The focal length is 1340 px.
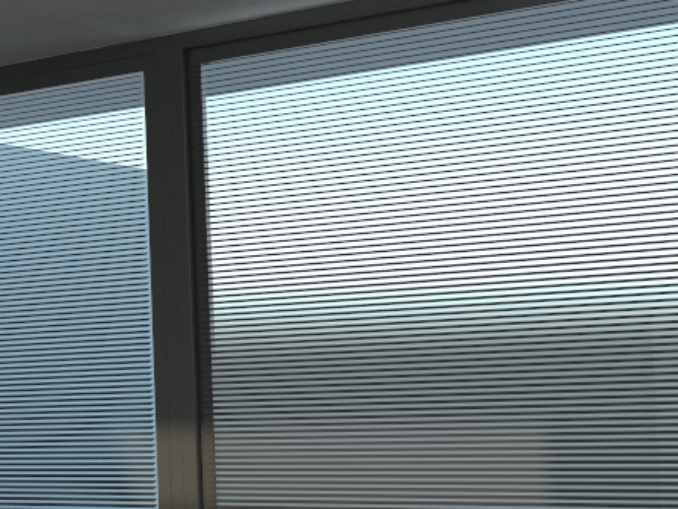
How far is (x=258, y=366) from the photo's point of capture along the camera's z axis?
3.96 meters

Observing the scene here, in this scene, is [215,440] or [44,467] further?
[44,467]

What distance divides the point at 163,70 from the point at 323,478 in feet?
4.41

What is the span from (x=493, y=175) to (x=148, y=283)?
1.17 meters

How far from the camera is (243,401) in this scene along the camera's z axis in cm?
395

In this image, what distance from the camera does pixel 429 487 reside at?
367 centimetres

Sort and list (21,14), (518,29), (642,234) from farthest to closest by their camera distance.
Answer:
(21,14)
(518,29)
(642,234)

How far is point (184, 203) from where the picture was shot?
4092 millimetres

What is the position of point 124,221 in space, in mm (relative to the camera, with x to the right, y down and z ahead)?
(-670, -103, 4223)

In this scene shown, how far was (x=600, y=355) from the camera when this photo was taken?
3415 millimetres

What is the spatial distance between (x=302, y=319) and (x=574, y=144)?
0.95 meters

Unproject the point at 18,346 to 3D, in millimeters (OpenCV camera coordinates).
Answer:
(-1047, 303, 4410)

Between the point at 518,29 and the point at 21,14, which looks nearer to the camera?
the point at 518,29

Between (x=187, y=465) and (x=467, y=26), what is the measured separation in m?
1.54

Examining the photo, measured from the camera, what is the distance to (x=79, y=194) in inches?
170

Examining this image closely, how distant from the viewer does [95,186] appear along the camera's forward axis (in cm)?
429

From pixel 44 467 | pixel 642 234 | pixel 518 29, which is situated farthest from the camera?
pixel 44 467

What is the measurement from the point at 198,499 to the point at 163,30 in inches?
55.9

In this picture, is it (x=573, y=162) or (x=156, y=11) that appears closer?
(x=573, y=162)

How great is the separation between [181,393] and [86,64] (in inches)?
43.4

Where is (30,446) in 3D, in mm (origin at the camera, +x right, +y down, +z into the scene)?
(-997, 622, 4348)

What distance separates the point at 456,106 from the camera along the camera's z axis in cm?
369

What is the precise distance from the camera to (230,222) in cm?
404
